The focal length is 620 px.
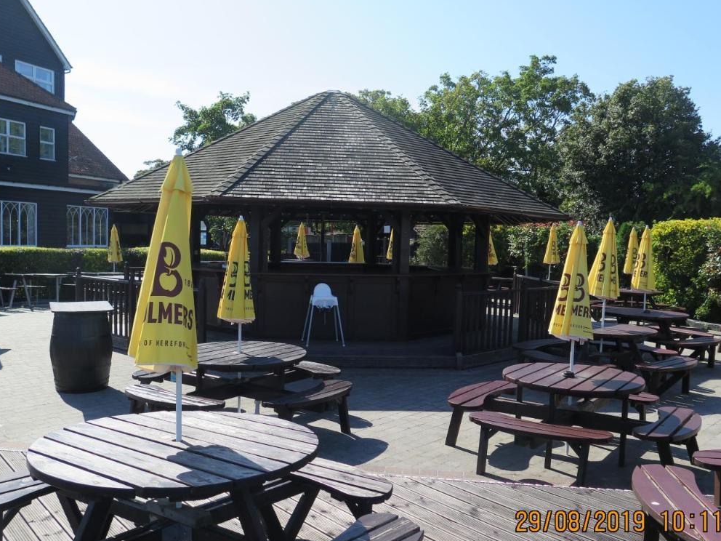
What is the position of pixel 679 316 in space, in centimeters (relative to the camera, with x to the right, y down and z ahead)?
(529, 77, 1049)

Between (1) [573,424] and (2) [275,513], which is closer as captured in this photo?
(2) [275,513]

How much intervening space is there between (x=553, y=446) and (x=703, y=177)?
21.2 meters

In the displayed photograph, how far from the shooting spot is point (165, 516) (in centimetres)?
304

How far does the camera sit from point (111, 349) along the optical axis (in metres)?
8.31

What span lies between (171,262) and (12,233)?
80.8 ft

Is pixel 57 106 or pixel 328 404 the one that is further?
pixel 57 106

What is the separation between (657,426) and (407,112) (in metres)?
34.4

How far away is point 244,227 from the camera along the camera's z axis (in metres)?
7.91

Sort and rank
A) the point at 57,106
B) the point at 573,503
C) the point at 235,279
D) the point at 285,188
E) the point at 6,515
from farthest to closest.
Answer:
the point at 57,106 → the point at 285,188 → the point at 235,279 → the point at 573,503 → the point at 6,515

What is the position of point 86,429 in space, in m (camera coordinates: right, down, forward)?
(-1.59, 0.92, 3.56)

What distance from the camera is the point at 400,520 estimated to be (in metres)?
3.28

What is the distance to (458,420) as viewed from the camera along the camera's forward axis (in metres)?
6.25

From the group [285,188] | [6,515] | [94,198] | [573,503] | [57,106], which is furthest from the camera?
[57,106]

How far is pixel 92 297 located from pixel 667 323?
10.4 meters

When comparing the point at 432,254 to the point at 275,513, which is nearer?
the point at 275,513

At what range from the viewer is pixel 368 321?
39.0 feet

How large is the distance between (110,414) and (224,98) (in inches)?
1258

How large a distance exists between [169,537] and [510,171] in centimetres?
3618

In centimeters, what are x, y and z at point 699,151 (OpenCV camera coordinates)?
(1412, -494, 2650)

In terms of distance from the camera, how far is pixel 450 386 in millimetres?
9022

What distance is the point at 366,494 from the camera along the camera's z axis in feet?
11.2

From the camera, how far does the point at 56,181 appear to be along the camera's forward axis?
85.8ft
